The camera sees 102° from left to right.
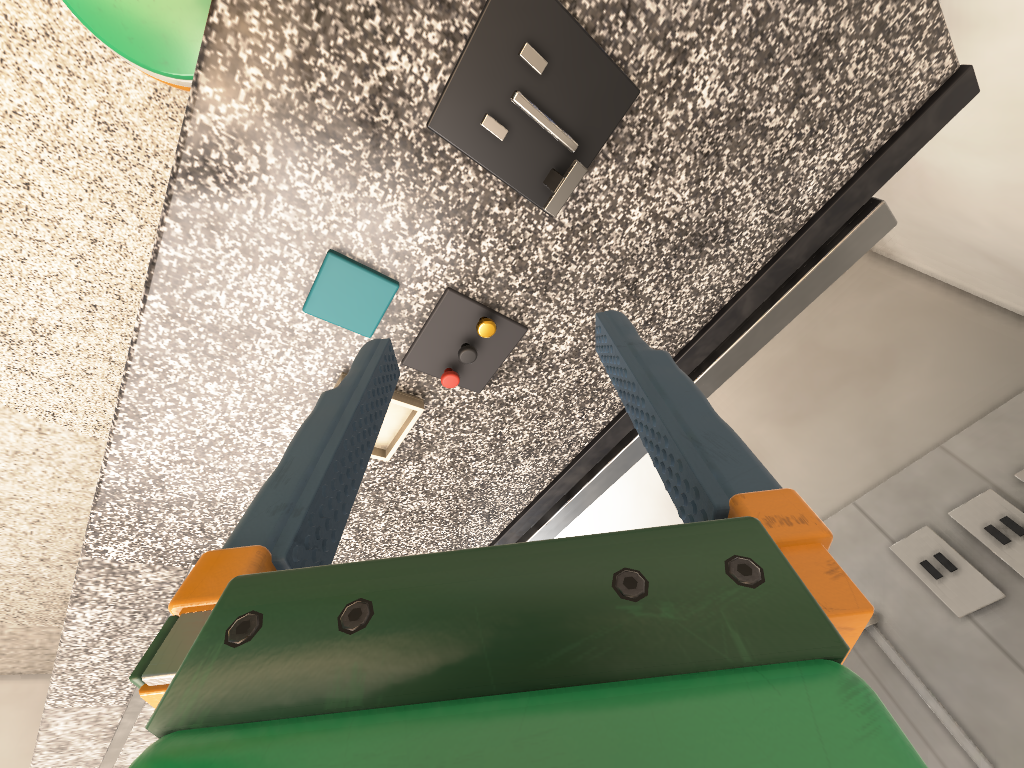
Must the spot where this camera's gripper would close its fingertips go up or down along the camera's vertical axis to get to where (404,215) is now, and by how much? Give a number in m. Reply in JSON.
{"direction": "up", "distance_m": 0.181}

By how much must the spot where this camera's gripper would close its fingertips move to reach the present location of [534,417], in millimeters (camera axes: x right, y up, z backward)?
(48, -77, -583)

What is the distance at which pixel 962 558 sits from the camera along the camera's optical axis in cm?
114.8

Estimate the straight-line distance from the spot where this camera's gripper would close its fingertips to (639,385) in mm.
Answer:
69

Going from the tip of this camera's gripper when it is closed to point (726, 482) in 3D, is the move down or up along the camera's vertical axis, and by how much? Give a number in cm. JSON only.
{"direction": "down", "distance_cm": 3.6}

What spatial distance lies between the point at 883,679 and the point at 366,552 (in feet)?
5.008

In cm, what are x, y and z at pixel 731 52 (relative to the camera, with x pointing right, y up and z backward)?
(24.3, 36.7, -45.7)

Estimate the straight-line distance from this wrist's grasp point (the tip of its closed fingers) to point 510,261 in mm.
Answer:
411

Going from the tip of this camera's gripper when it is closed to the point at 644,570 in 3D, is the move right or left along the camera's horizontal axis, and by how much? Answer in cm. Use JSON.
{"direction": "right", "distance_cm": 2.5}

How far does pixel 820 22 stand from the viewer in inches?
18.06

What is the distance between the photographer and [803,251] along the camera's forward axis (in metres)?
0.639

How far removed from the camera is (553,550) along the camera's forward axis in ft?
0.199

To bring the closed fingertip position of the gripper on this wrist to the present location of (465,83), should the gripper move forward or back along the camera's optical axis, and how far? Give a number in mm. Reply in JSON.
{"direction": "forward", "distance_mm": 245}

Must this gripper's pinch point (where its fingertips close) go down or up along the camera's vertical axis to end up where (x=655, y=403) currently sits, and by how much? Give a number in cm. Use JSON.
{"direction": "down", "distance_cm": 2.1}

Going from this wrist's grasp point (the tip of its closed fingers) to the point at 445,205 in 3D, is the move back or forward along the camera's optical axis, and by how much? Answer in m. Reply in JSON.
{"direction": "forward", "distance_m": 0.320}

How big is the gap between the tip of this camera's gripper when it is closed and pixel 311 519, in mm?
98

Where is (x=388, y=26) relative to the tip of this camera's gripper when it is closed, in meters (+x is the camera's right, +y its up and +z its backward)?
(-0.107, 0.312, -0.212)

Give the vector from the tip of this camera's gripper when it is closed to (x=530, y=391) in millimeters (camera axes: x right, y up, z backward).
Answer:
(38, -29, -540)

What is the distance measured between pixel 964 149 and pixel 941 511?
3.330ft

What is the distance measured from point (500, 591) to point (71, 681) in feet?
4.888
